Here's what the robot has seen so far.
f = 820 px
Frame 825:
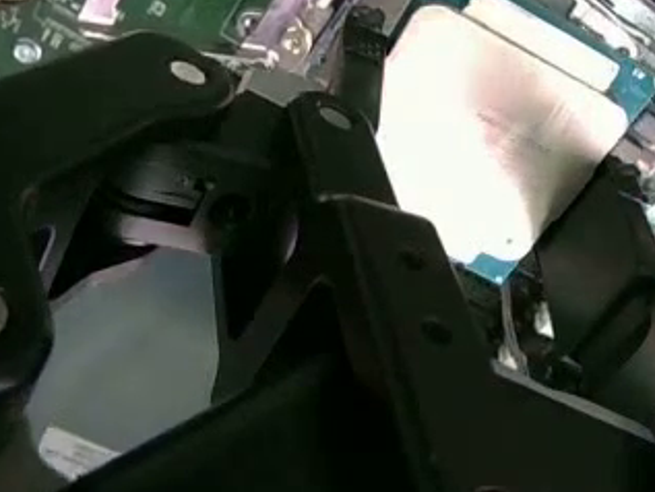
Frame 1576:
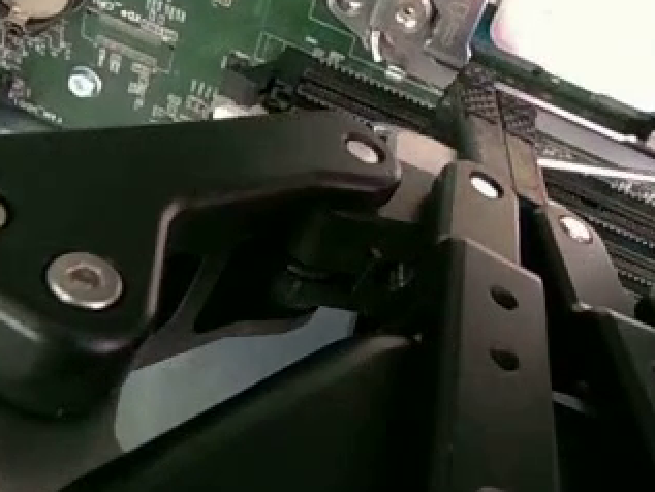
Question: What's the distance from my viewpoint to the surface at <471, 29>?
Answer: Depth: 155 mm.

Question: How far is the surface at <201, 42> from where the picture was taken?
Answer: The camera is 182 mm from the surface at <201, 42>.

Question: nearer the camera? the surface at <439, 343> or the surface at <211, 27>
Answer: the surface at <439, 343>

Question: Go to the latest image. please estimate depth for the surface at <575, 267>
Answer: 111 mm, roughly.

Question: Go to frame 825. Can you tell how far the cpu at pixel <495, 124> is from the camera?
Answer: Its depth is about 139 mm.

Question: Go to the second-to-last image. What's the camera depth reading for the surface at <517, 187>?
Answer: Close to 146 mm.

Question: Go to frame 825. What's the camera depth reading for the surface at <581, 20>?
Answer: 227 mm from the camera.

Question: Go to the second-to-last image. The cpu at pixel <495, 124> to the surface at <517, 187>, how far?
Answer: ~14 mm

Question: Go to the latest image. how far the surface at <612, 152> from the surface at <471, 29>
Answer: About 41 mm apart.

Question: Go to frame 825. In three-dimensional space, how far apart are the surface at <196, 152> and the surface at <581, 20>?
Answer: ~162 mm

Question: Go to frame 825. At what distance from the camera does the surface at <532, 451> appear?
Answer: 70 mm or so.

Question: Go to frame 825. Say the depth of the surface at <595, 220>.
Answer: 139 mm, roughly.

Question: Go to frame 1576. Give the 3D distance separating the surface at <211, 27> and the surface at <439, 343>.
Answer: Best guess: 119 mm.

